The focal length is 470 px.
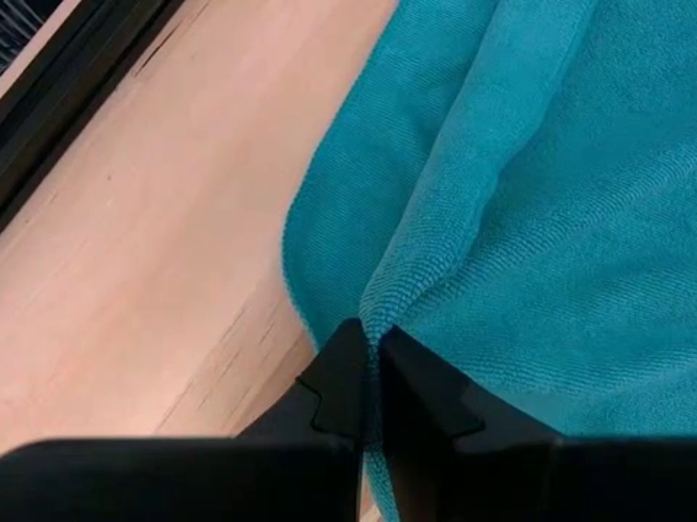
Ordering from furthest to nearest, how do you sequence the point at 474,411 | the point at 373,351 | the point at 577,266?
the point at 577,266 → the point at 373,351 → the point at 474,411

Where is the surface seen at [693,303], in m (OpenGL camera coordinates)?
(0.096, -0.012, -0.134)

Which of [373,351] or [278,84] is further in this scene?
[278,84]

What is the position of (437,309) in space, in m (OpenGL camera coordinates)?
(0.024, -0.013, -0.126)

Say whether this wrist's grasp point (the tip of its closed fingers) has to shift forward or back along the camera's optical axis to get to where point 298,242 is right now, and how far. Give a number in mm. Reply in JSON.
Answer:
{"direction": "forward", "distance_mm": 35}

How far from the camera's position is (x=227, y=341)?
155mm

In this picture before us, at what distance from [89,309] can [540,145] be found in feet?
0.505

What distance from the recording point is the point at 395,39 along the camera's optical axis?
0.509 ft

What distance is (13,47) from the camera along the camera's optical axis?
16.75 inches

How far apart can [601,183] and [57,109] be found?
17.3 cm

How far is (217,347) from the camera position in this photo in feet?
0.507

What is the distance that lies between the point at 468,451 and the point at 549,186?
0.338 feet

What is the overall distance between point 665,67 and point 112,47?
0.584ft

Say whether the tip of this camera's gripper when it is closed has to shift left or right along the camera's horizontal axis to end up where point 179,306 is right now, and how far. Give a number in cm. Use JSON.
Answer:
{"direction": "left", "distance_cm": 6.3}

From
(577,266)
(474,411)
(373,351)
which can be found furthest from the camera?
(577,266)

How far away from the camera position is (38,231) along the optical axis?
0.159 meters

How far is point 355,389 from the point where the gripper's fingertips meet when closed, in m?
0.038

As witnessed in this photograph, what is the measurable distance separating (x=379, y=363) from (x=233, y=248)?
86mm

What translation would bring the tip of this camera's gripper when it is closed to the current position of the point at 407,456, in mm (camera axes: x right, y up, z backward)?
(4, -12, 33)

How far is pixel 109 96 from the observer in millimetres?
166

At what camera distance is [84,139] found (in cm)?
16.4

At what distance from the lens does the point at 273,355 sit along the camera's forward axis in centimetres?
15.4

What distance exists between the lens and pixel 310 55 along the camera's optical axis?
0.557ft

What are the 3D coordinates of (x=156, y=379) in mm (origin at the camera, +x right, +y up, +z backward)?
(-64, -39, -153)

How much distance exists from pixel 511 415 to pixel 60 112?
0.165m

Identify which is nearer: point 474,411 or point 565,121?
point 474,411

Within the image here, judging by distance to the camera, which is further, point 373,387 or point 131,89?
point 131,89
